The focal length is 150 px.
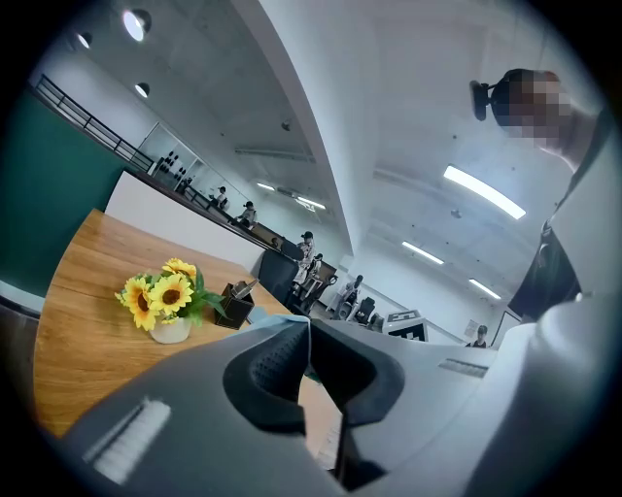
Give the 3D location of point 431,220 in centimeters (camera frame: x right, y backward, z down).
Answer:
(290.8, -296.4, -63.6)

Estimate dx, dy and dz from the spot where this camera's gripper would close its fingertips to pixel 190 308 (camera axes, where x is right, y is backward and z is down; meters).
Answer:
(-0.272, -0.141, 0.080)

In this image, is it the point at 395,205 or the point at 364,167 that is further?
the point at 395,205

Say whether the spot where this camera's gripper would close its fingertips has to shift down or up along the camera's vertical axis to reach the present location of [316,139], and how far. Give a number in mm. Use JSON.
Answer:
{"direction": "up", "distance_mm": 1163}

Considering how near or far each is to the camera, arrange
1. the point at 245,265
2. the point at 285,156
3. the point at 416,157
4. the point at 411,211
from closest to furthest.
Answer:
1. the point at 245,265
2. the point at 416,157
3. the point at 411,211
4. the point at 285,156

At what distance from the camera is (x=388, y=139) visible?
6.536 feet

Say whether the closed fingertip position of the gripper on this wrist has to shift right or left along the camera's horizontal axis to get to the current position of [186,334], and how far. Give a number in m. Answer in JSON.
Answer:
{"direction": "left", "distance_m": 0.306}

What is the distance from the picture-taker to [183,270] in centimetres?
28.2

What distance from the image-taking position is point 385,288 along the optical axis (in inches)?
171.49

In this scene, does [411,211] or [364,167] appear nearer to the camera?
[364,167]

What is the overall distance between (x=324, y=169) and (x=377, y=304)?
4.258 metres

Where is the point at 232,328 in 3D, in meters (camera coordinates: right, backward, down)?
(-0.266, -0.423, 0.277)

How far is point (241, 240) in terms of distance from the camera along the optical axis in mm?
1020

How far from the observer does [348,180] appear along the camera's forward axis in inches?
84.46

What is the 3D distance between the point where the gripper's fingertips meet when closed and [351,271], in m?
4.938

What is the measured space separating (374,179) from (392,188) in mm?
452

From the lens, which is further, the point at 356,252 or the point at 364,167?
the point at 356,252

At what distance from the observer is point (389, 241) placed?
189.36 inches

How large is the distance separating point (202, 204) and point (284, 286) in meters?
3.527

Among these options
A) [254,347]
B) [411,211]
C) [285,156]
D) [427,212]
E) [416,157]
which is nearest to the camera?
[254,347]

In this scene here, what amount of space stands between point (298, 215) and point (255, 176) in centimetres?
251.2

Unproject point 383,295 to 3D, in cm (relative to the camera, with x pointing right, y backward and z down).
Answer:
(229.9, -429.1, 156.6)

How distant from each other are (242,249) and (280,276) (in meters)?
0.509

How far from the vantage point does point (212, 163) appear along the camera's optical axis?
13.668 ft

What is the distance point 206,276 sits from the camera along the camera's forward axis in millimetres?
600

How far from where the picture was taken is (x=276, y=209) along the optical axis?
17.888ft

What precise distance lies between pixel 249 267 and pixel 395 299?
461.7 centimetres
